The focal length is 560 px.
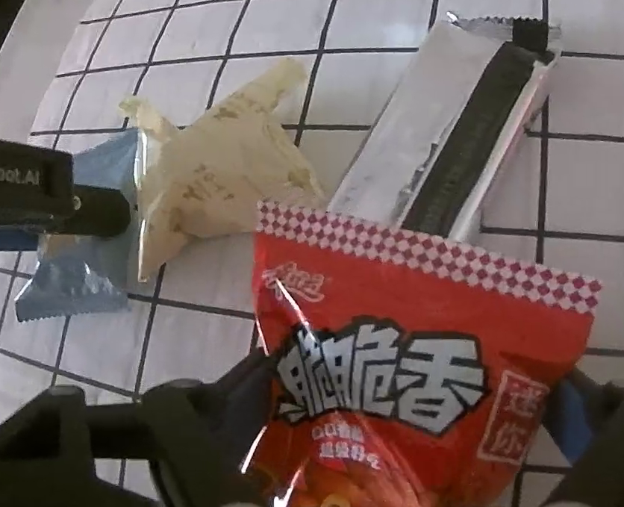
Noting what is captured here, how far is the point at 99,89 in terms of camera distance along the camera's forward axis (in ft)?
0.89

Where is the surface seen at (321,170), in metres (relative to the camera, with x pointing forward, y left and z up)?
(0.208, -0.003, 0.031)

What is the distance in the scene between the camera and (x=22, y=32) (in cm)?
33.1

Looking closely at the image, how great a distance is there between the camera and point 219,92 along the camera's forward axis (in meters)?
0.24

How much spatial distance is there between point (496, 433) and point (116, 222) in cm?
15.0

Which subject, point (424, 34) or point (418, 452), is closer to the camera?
point (418, 452)

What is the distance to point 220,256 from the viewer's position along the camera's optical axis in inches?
8.31

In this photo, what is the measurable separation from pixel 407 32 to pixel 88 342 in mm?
186

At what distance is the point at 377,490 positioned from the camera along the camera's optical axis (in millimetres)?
117

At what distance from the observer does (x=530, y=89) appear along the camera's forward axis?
16.9cm

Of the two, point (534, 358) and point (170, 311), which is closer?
point (534, 358)

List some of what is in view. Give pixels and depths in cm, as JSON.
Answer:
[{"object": "red snack bag", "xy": [419, 369], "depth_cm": 12.0}, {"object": "silver-and-black bar wrapper", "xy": [457, 123], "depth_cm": 17.0}, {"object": "packet", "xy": [71, 281], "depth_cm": 21.1}]

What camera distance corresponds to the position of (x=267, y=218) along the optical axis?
0.14 metres

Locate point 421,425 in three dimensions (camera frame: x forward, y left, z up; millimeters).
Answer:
(117, -23, -38)

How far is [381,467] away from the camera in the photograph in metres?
0.12

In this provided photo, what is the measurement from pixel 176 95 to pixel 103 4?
0.12 m

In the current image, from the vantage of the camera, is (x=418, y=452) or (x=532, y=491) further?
(x=532, y=491)
